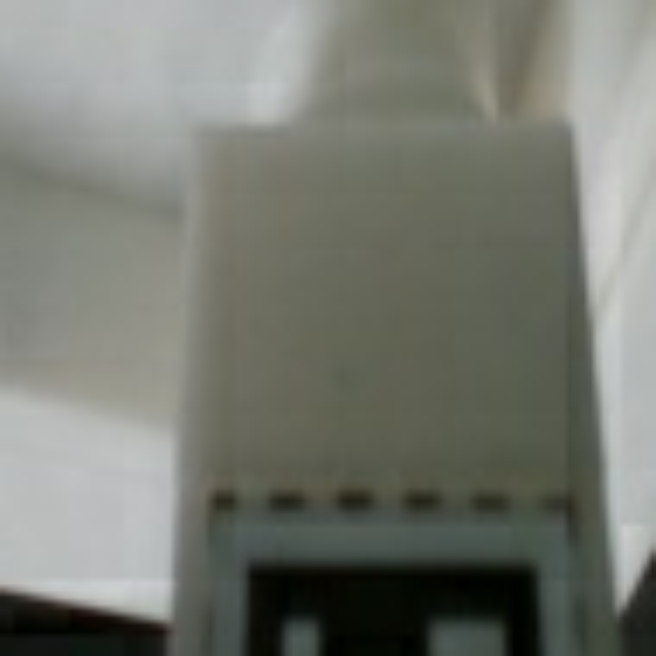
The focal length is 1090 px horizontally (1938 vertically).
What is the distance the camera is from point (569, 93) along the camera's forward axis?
14.5 cm

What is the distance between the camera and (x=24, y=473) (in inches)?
6.08

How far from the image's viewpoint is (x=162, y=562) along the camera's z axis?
0.540ft

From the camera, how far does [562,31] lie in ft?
0.49

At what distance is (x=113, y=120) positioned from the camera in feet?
0.52

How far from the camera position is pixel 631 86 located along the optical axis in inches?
5.08

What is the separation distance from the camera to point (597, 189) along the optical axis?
13.6 cm

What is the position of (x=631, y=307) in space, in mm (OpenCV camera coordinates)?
(40, -2, 145)

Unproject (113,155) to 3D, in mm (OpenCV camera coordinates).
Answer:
(-32, -15, 162)

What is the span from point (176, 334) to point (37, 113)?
0.089 ft

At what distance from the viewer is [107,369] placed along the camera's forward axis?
15.3 centimetres

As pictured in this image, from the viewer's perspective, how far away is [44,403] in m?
0.15

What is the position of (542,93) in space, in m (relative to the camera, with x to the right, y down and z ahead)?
(0.030, -0.019, 0.154)
